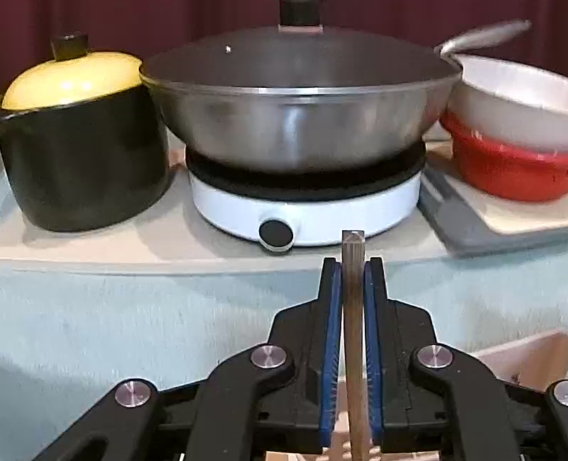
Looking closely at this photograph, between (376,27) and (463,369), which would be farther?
(376,27)

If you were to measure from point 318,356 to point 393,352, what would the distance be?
0.051ft

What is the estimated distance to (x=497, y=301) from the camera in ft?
1.215

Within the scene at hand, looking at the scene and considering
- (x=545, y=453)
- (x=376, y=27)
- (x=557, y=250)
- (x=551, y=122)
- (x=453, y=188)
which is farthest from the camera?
(x=376, y=27)

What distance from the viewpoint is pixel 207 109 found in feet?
1.085

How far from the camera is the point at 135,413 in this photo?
7.0 centimetres

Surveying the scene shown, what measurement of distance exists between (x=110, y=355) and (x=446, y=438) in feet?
1.171

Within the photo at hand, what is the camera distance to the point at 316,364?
0.278ft

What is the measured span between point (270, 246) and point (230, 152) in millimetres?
86

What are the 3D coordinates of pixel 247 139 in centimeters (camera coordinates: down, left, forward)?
(-7.2, 3.0, 34.1)

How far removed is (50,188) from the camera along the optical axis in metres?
0.417

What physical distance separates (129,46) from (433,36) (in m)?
0.576

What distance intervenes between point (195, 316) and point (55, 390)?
16.3 cm

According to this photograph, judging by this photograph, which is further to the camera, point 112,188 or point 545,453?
point 112,188

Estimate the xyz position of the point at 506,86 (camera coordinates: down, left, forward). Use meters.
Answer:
(-0.199, -0.311, 0.533)

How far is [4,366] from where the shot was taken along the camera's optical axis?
349 millimetres

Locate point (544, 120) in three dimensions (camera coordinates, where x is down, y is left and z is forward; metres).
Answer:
(-0.102, -0.252, 0.359)

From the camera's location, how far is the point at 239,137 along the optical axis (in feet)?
1.124

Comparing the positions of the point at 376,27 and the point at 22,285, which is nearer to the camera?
the point at 22,285

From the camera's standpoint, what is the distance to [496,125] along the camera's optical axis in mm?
394

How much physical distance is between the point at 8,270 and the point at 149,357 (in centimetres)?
18.4

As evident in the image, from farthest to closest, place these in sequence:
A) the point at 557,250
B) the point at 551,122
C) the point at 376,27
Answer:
the point at 376,27
the point at 557,250
the point at 551,122

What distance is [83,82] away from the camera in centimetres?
39.1
